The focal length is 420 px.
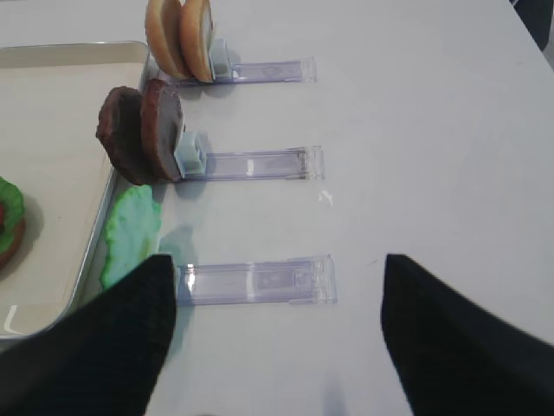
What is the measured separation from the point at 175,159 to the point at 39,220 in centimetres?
14.0

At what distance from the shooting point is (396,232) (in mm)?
371

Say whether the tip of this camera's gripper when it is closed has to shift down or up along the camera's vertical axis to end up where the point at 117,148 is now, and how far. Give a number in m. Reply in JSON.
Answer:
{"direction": "up", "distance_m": 0.063}

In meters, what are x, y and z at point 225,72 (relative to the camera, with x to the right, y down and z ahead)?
(-0.063, -0.143, 0.497)

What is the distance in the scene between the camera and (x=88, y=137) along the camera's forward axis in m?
0.46

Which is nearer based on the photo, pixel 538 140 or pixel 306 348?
pixel 306 348

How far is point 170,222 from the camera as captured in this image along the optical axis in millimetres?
390

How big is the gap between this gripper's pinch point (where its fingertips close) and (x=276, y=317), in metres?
0.22

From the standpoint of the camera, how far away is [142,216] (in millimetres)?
308

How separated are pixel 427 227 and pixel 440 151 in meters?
0.09

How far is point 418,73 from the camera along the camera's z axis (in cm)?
49.7

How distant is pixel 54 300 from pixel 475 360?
1.167 feet

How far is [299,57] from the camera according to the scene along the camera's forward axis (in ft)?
1.73

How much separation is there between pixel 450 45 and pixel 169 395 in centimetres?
49.1

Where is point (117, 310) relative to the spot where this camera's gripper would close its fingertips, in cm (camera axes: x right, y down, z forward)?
(-3.2, -0.2, -3.6)

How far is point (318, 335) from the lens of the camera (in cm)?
31.9

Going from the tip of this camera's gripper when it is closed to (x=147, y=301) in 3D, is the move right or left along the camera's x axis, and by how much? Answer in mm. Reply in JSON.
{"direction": "left", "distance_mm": 30}

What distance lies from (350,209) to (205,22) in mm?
254

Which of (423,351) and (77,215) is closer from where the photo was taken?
(423,351)

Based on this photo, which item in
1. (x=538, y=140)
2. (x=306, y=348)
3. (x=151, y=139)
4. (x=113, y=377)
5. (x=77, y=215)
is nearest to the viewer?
(x=113, y=377)

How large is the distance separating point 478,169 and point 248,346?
0.27m

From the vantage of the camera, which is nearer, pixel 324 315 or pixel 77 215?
pixel 324 315

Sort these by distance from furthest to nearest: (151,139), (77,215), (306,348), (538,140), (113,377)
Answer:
(538,140) → (77,215) → (151,139) → (306,348) → (113,377)

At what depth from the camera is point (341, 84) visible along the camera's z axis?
0.49 m

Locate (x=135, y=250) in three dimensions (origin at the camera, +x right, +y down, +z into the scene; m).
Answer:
(-0.099, 0.038, 0.291)

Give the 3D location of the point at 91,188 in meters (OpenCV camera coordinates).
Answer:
(-0.184, -0.006, 0.415)

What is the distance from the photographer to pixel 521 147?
0.42m
